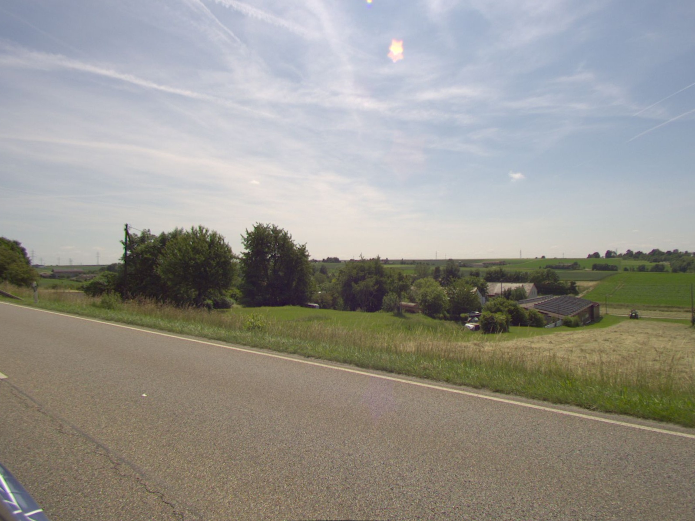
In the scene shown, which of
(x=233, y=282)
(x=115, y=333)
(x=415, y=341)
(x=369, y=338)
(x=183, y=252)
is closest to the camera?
(x=115, y=333)

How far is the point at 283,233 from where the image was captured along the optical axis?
74447 millimetres

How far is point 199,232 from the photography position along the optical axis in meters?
44.3

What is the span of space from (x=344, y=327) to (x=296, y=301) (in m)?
41.0

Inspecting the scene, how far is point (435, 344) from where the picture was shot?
102ft

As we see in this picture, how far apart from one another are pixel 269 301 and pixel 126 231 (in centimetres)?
2405

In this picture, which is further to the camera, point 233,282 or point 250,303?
point 250,303

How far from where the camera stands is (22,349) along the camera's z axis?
8750 mm

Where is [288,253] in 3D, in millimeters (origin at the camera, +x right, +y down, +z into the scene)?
(-9858, -1161, 72479)

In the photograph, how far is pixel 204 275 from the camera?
42.0 metres

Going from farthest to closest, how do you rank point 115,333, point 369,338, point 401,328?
1. point 401,328
2. point 369,338
3. point 115,333

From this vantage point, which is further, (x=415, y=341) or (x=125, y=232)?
(x=125, y=232)

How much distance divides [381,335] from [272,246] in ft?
149

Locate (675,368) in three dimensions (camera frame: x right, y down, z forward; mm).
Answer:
(19255, 6161, 25736)

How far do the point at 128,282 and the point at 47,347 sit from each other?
159ft

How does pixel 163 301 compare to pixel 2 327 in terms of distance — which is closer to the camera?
pixel 2 327

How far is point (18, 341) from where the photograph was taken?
9.71 metres

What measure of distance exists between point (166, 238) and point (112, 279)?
8.04 m

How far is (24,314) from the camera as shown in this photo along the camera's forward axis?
1730cm

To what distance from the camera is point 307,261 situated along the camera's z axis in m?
72.6

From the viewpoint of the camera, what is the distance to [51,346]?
9.12 metres

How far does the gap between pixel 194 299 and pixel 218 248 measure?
23.3 ft

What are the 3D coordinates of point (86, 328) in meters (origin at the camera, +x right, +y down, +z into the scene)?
(-7.77, 1.95, 12.80)
